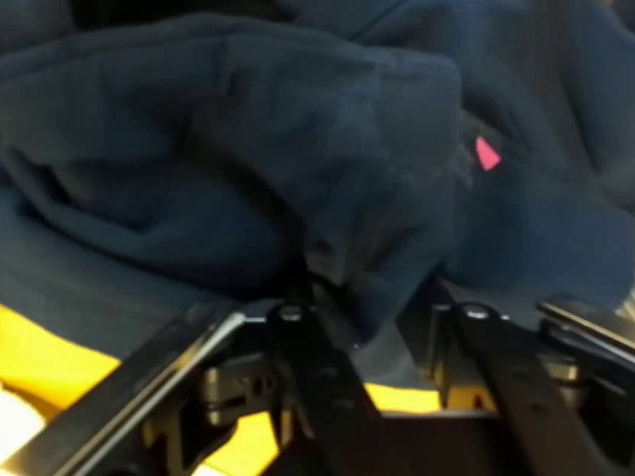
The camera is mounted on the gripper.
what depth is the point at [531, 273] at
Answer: 16.1 cm
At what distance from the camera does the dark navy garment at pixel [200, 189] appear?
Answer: 13.6 cm
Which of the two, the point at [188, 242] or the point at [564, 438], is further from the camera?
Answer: the point at [188, 242]
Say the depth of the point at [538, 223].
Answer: 15.9 cm
